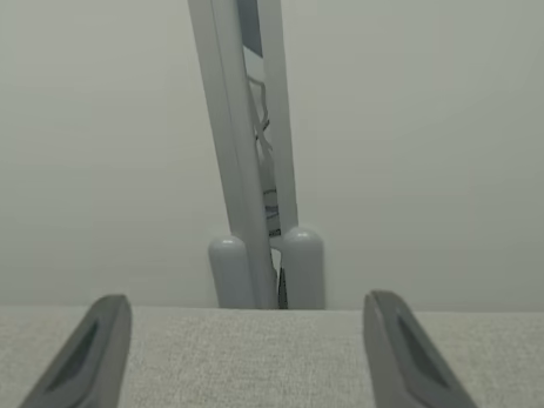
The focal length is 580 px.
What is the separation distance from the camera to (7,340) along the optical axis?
28.0 centimetres

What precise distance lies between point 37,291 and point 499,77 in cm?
51.7

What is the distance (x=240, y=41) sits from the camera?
48.4cm

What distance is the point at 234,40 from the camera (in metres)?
0.483

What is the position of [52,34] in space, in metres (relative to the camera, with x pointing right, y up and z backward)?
(-0.189, 0.144, -0.500)

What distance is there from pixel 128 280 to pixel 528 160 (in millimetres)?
405

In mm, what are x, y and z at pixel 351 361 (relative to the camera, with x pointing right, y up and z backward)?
(33, -67, -243)

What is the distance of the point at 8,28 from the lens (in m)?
0.502

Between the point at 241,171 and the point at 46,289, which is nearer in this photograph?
the point at 241,171

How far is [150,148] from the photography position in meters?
0.538

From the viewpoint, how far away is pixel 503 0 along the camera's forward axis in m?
0.445

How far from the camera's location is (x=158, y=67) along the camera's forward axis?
0.501 meters

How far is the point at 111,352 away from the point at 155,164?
1.539 ft

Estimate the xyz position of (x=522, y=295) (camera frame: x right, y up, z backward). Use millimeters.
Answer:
(238, -89, -563)

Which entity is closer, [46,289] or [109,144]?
[109,144]

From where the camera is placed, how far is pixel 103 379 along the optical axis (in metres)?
0.084

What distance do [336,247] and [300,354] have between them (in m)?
0.325

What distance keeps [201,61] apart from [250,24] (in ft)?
0.167

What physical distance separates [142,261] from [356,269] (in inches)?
8.74

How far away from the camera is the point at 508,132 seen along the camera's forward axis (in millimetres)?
490
